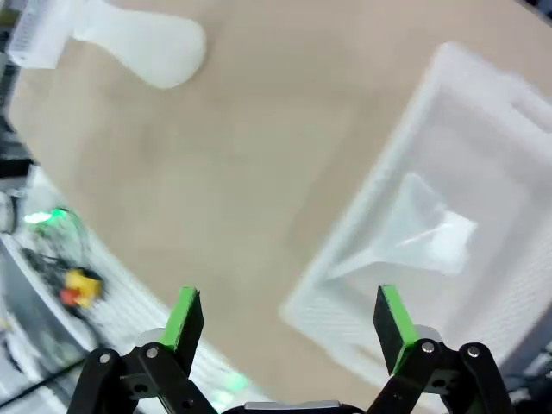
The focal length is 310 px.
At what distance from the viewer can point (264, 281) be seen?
36.9 cm

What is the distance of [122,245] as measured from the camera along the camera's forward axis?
451 millimetres

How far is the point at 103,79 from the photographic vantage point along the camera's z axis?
442 millimetres

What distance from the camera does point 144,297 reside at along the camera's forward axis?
630 millimetres

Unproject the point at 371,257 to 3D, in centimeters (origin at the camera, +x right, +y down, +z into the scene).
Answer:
(10.0, 4.8, 32.2)

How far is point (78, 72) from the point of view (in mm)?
469

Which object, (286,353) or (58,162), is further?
(58,162)

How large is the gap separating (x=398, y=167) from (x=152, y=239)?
1.111 ft

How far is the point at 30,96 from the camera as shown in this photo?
0.55m

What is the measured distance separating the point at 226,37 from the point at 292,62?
0.10 metres

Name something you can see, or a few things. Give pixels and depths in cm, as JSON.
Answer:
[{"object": "flask", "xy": [147, 47], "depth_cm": 29.6}]

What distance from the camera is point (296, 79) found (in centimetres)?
33.1

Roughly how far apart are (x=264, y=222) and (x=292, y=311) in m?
0.12

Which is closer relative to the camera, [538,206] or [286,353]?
[538,206]

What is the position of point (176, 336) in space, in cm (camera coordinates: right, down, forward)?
(-3.6, 4.4, 10.1)

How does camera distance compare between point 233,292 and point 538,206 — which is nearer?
point 538,206

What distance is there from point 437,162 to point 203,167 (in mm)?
274

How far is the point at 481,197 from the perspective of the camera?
27.4 cm
